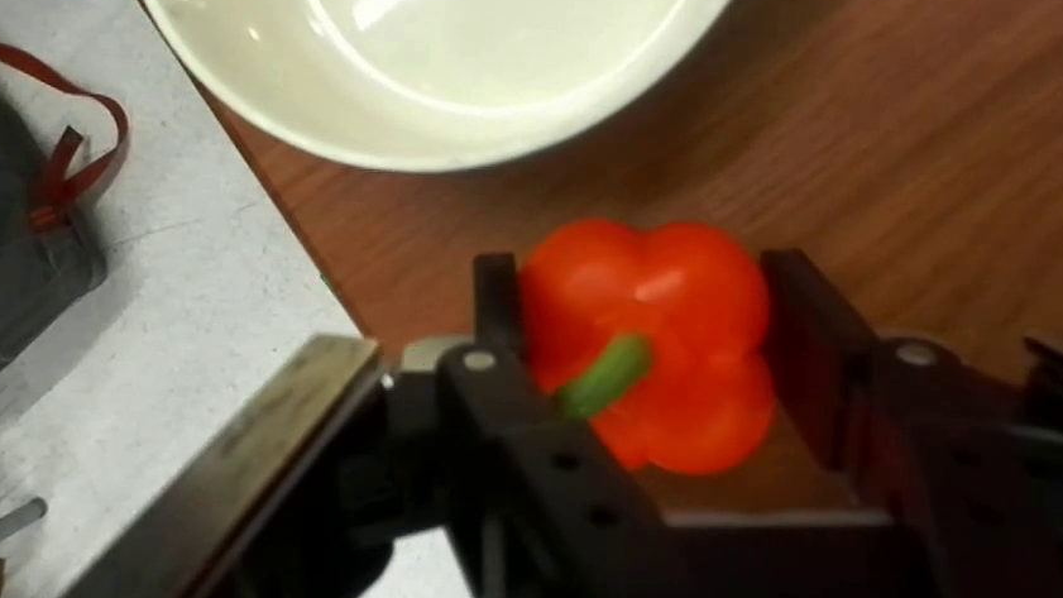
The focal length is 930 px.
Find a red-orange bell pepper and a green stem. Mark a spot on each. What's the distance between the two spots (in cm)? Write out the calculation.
Red-orange bell pepper: pixel (645, 300), depth ≈ 15.6 cm
Green stem: pixel (622, 363), depth ≈ 15.0 cm
Gap in the image plane ≈ 1.1 cm
Depth gap = 15.6 − 15.0 = 0.6 cm
Distance = √(gap in the image plane² + depth gap²) = √(1.1² + 0.6²) = 1.3 cm
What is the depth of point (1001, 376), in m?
0.20
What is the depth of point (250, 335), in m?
1.02
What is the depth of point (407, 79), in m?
0.22
